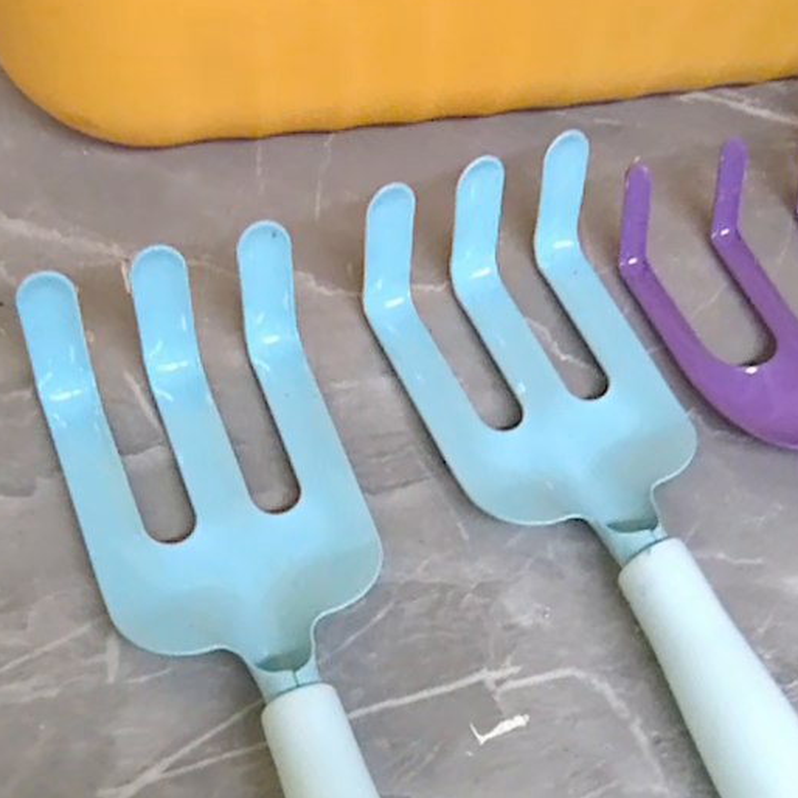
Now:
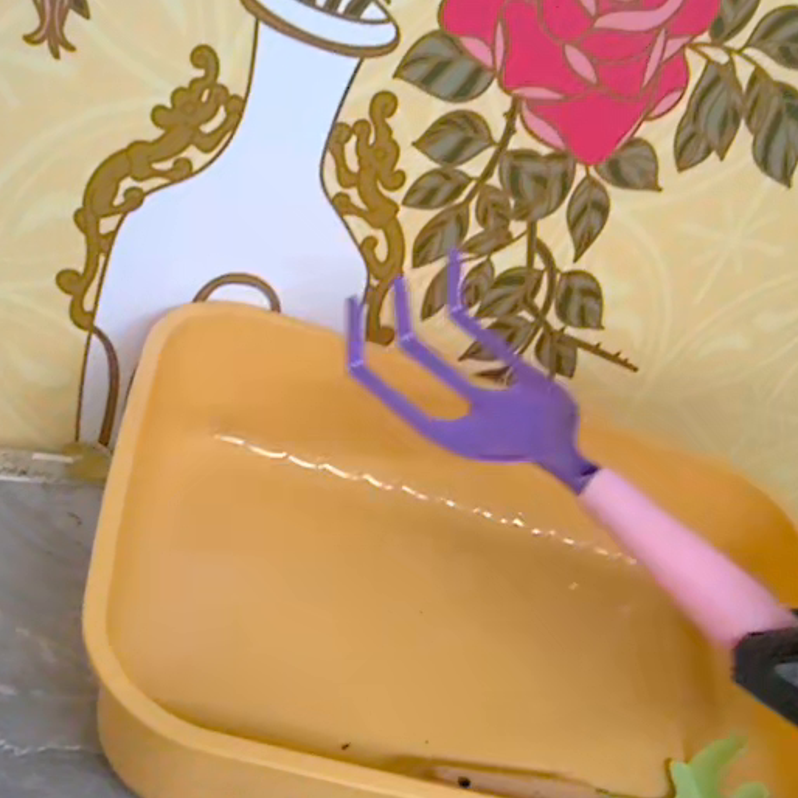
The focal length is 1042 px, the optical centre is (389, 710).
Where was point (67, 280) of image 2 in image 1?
out of view
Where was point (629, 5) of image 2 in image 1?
out of view
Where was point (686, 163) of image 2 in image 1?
out of view
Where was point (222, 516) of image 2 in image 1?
out of view
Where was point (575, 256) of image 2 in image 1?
out of view
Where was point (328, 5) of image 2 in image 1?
out of view
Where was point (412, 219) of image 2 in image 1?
out of view
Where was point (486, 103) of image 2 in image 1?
out of view
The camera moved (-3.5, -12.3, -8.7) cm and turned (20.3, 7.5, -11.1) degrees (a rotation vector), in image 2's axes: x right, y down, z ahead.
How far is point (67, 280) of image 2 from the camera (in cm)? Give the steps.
Same point in image 1: out of view, so can't triangulate
Depth ≈ 45.5 cm
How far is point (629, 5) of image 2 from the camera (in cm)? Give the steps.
Same point in image 1: out of view, so can't triangulate
Depth ≈ 43.4 cm
